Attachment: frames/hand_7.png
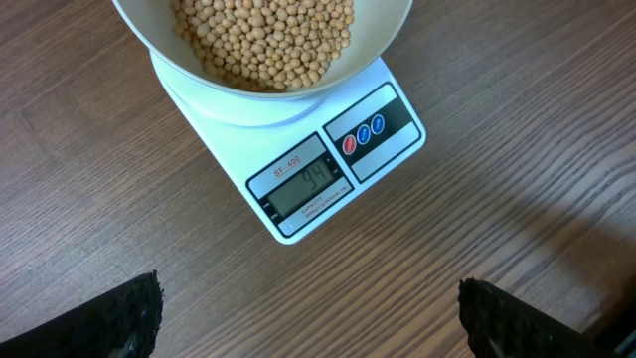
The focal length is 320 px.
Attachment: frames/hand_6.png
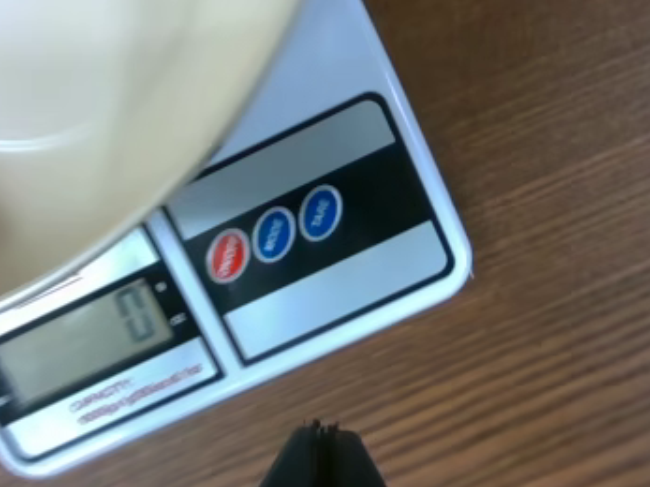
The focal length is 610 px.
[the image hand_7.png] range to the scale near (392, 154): 10.4 inches
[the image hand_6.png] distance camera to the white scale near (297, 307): 6.8 inches
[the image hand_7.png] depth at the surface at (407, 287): 11.0 inches
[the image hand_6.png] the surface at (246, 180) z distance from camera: 6.5 inches
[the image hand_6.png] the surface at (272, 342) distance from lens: 6.8 inches
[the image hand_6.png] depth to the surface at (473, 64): 7.2 inches
